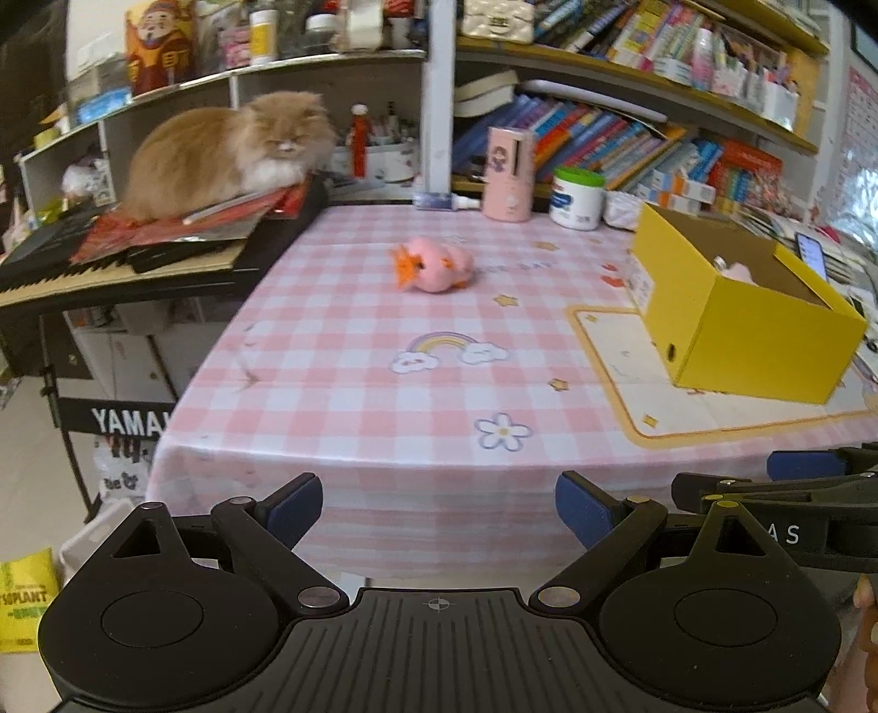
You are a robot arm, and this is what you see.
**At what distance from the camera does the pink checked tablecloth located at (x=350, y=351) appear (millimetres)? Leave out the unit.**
359

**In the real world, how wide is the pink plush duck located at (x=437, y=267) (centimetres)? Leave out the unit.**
5.5

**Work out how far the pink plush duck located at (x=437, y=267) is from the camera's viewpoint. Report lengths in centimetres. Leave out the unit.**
41.4

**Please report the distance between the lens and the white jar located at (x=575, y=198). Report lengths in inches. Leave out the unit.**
24.4

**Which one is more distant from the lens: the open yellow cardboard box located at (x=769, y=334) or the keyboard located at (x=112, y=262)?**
keyboard

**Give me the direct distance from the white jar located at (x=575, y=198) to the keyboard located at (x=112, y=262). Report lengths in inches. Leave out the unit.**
31.3

